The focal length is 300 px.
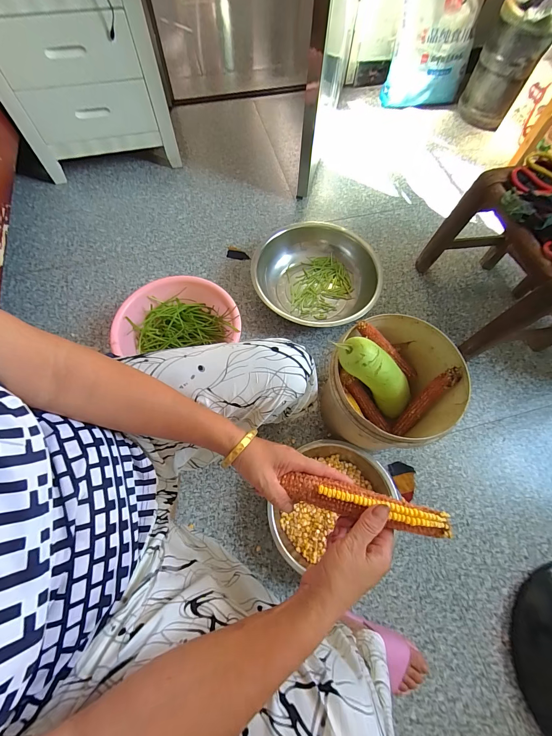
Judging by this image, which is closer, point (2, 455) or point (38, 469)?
point (2, 455)

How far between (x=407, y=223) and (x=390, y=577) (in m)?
1.13

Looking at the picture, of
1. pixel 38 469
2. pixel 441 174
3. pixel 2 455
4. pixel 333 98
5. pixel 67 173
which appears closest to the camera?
pixel 2 455

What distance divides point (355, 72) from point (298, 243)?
1.25m

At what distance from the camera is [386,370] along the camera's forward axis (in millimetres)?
578

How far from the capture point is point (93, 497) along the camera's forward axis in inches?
11.48

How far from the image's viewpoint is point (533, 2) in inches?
43.96

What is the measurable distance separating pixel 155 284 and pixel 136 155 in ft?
2.29

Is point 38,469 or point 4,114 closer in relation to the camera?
point 38,469

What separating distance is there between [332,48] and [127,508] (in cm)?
184.6

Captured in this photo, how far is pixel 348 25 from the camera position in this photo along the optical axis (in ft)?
4.50

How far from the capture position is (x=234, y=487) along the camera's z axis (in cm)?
73.6

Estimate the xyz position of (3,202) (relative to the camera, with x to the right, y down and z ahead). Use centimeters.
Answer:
(-74.6, -45.2, 83.0)

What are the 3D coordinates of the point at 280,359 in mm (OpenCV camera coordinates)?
(6, -11, 381)

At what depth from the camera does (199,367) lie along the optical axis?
37.7cm

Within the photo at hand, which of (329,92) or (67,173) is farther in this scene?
(329,92)

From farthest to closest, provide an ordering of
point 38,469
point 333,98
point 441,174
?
point 333,98, point 441,174, point 38,469

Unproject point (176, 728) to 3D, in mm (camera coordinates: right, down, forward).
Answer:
(-72, 259, 218)

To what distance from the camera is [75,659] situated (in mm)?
274

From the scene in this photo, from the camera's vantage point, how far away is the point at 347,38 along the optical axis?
137.9cm

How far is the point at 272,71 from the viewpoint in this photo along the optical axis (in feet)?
5.27

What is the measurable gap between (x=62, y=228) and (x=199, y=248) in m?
0.48

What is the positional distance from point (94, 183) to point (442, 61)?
158.4 cm
